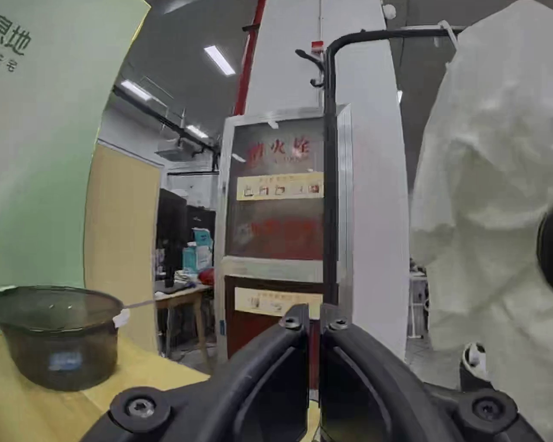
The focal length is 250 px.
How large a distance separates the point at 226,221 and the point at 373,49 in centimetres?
141.7

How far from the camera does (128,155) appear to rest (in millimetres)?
922

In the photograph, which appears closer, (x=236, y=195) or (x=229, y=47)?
(x=236, y=195)

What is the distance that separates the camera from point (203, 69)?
4416mm

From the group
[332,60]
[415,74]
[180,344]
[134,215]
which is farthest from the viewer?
[415,74]

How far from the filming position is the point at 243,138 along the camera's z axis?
4.113 feet

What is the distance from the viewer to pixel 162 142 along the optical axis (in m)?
5.737

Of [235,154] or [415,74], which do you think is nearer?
[235,154]

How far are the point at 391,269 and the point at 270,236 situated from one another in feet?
2.067

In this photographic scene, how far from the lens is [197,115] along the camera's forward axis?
231.01 inches

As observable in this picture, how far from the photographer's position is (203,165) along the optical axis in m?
6.423

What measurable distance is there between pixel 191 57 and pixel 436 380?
595.2 centimetres

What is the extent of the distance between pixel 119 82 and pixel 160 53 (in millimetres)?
1040

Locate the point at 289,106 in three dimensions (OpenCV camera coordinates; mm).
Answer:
(66, -710, 1414)

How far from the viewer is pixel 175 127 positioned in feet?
18.480

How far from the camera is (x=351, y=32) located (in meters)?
1.320

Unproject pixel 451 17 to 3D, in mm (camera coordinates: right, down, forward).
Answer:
(2548, -3094, 2156)

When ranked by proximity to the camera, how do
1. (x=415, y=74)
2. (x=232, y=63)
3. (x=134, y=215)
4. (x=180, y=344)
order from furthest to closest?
(x=232, y=63) > (x=415, y=74) > (x=180, y=344) > (x=134, y=215)

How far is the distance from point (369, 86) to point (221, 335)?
5.372ft

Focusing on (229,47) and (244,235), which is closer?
(244,235)

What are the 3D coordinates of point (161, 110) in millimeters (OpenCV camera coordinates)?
(-2882, -2576, 5207)

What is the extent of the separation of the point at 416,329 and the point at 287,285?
6.059ft

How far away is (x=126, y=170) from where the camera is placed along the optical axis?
91.8 centimetres
